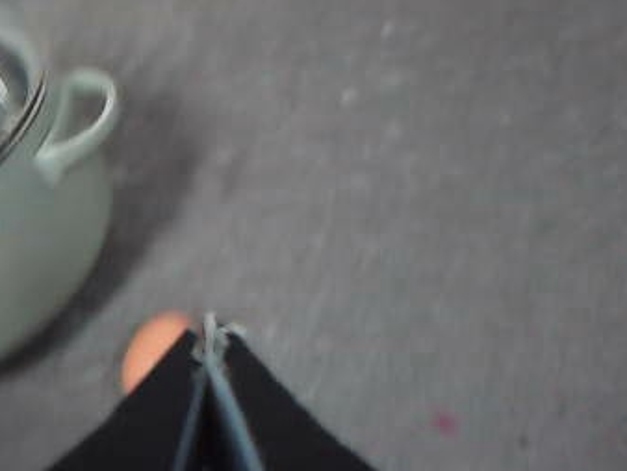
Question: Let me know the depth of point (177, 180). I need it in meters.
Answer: About 0.561 m

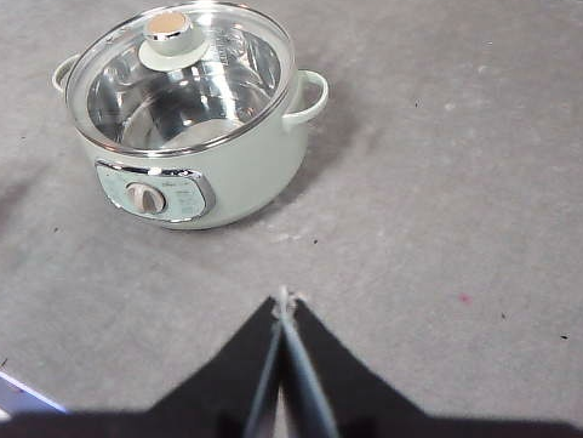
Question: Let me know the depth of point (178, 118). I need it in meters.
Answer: About 0.651 m

